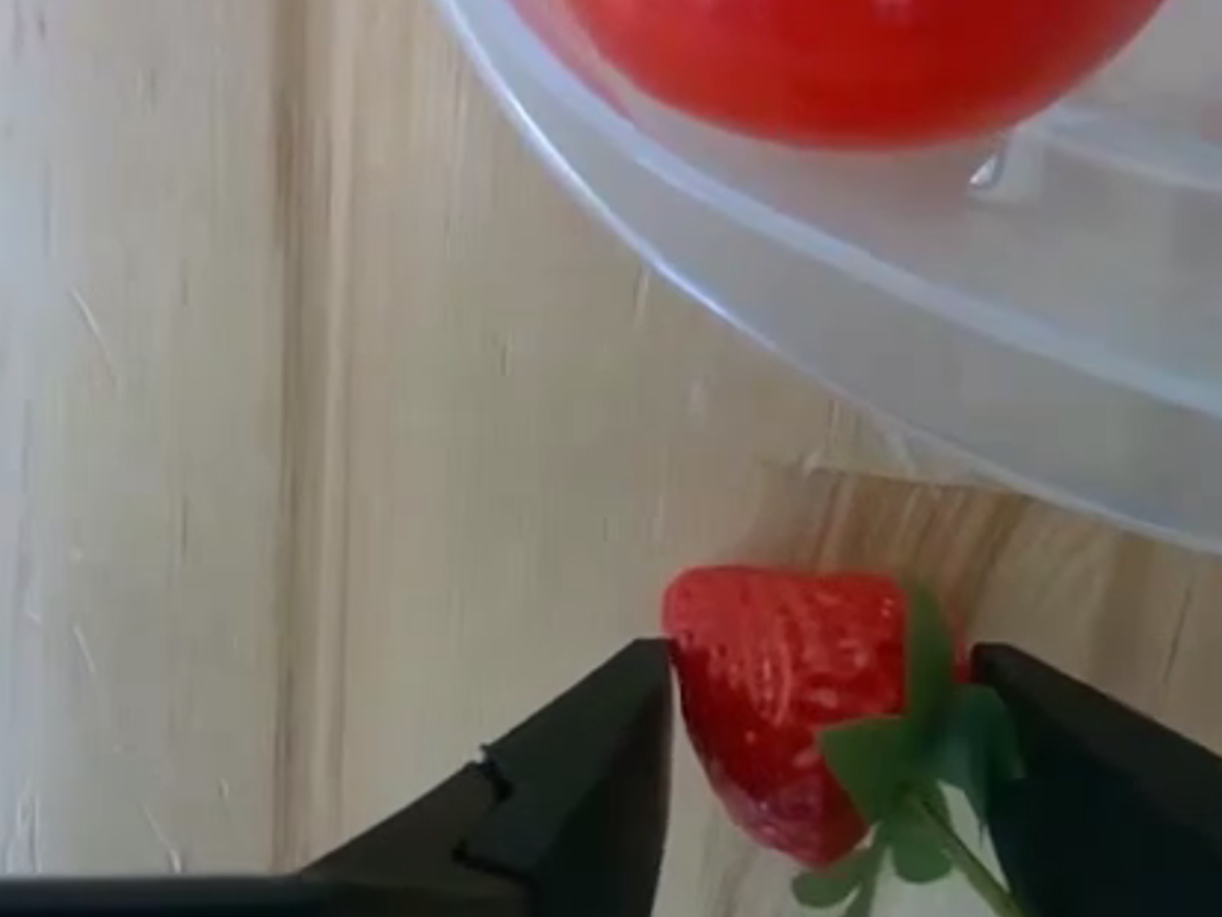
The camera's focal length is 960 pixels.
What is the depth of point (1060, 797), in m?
0.082
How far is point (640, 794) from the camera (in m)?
0.084
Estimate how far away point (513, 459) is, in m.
0.134
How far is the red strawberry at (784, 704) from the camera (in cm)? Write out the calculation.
Physical size ≈ 3.0 cm
Endpoints: (784, 572), (784, 850)
Apparent size = 850 - 572 = 278 px
Depth = focal length · physical size / apparent size = 960 · 3.0 / 278 = 10.4 cm
